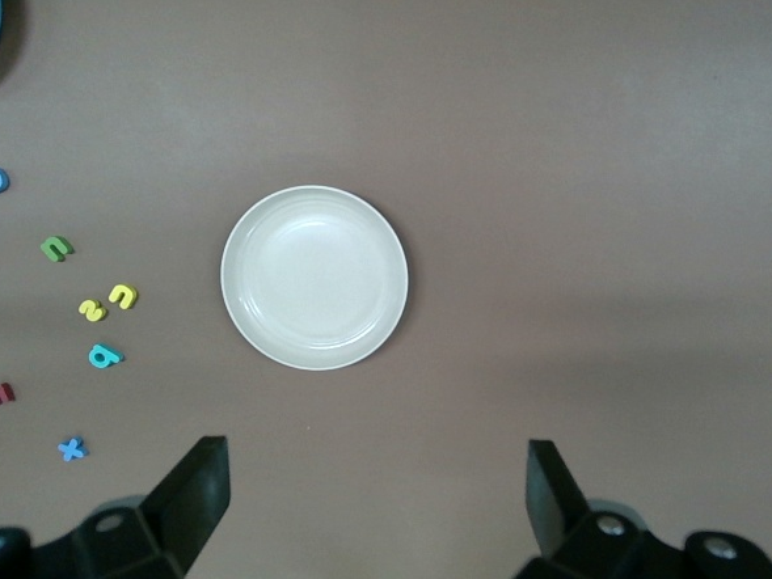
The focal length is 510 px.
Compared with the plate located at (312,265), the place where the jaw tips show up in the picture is lower.
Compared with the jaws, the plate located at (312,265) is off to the left.
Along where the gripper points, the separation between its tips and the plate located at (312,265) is 395 mm.
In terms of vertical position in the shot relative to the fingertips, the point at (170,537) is further down.
